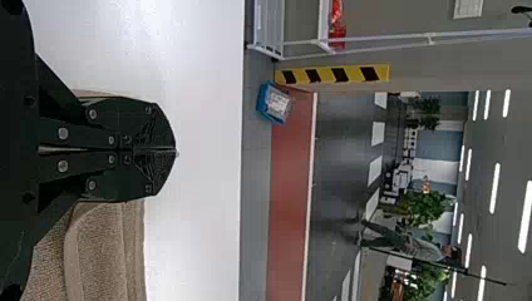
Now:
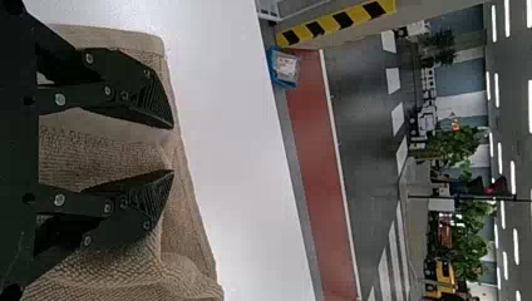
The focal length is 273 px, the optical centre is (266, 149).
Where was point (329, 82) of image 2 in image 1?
[317, 124]
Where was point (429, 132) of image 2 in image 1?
[401, 189]
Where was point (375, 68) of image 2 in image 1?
[364, 120]
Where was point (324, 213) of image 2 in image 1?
[283, 251]
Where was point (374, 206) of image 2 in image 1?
[334, 252]
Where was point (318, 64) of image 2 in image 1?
[310, 105]
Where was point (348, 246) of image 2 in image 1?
[300, 288]
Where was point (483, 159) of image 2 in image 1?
[446, 226]
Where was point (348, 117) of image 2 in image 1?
[327, 160]
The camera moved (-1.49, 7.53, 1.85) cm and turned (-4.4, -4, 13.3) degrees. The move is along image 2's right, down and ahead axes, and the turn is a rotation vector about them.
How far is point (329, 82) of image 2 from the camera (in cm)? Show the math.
In image 1: (317, 124)
Lens distortion: small
Corrected for the turn = (317, 124) rotated by (4.4, 4, -13.3) degrees = (328, 89)
Parallax in y = 89 - 82 = 7 px, too small to triangulate
Depth ≈ 292.3 cm
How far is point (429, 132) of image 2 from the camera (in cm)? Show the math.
In image 1: (401, 189)
Lens distortion: small
Corrected for the turn = (401, 189) rotated by (4.4, 4, -13.3) degrees = (428, 134)
Parallax in y = 134 - 132 = 2 px, too small to triangulate
Depth ≈ 821.6 cm
